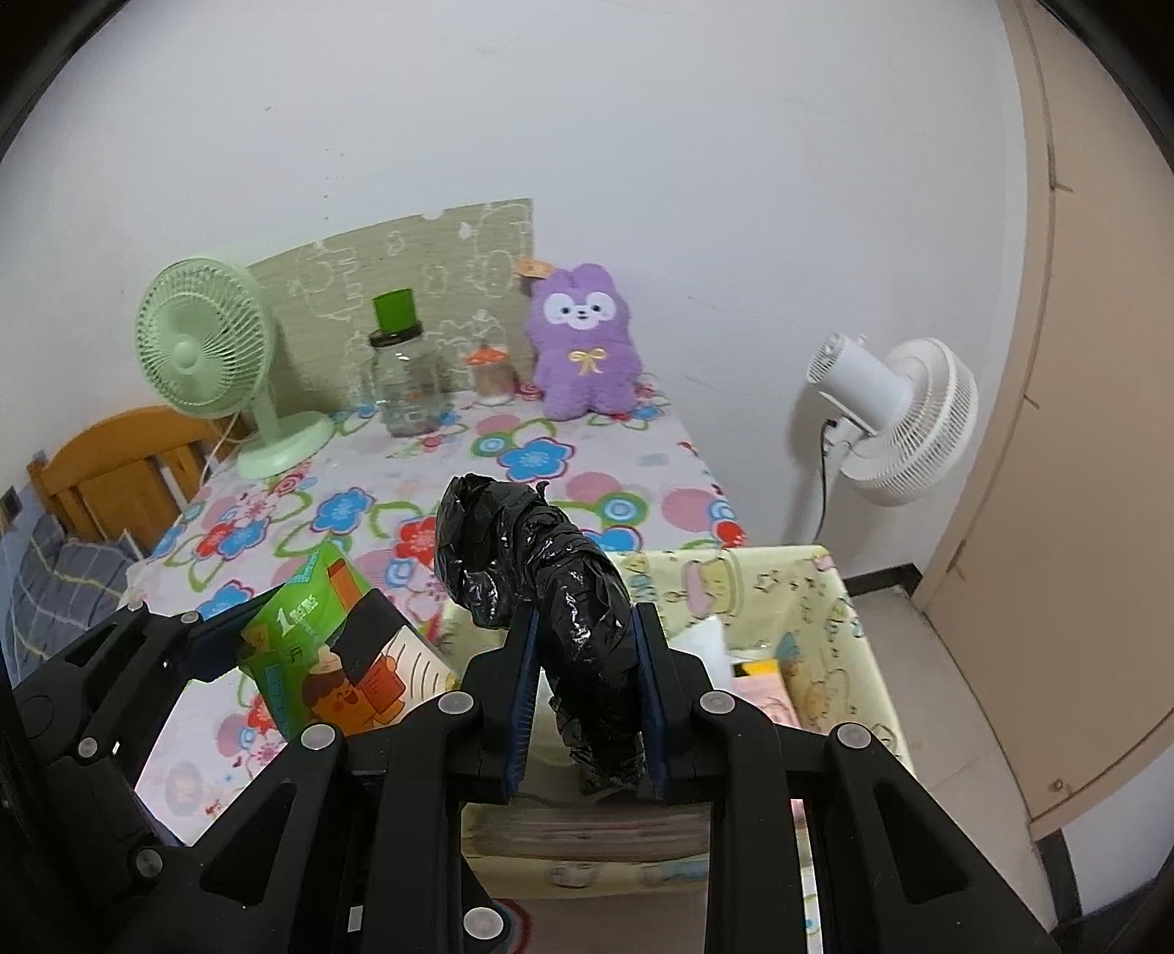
(1) Would pulling the green desk fan to the left bring it closer to the centre of the photo?
Solution: no
(2) Counting items across the picture from one side, which side, left or right, should you count from for the purple plush toy to be counted after the green lid?
Solution: left
(3) If a sideways scanning beam hits the purple plush toy after the green desk fan, is it travelling toward the left or right?
Solution: right
